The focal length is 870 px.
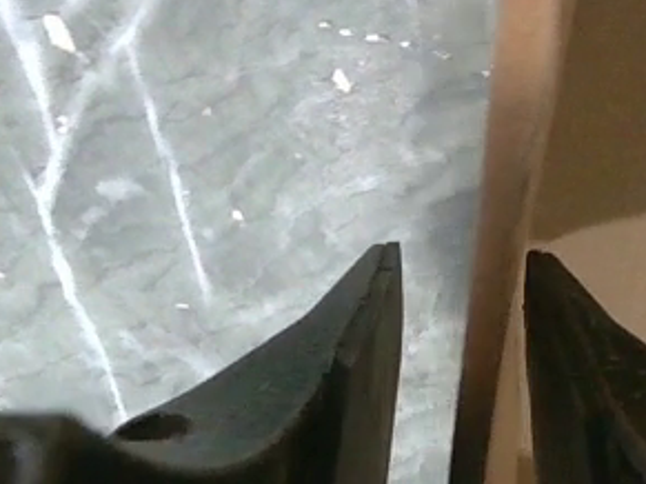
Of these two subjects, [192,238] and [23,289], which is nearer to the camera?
[192,238]

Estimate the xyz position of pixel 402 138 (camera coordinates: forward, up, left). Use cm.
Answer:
(15.0, 1.8, -1.4)

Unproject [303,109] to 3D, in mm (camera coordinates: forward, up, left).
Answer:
(151, 23, 3)

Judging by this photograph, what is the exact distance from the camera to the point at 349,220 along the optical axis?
0.164 meters

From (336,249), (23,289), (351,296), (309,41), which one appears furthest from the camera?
(23,289)

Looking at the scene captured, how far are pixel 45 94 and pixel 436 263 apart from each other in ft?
0.252

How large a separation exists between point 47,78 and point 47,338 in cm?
7.0

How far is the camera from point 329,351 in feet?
0.331

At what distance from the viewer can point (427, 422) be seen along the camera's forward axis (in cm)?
19.7

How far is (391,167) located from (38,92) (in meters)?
0.064

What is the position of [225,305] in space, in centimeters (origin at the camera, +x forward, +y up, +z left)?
(18.7, -1.3, 1.9)

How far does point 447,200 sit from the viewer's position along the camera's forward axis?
0.156 metres

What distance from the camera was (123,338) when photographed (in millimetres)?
201

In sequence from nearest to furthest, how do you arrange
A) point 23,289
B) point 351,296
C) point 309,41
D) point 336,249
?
point 351,296 → point 309,41 → point 336,249 → point 23,289

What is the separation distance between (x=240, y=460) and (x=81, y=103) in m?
0.109

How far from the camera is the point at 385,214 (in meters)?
0.161

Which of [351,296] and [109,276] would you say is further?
[109,276]

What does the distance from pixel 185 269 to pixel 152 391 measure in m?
0.042

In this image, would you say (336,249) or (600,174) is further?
(336,249)

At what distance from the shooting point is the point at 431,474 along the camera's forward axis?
20.9 centimetres

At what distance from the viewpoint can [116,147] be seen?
0.546 feet

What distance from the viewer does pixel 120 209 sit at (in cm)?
17.6
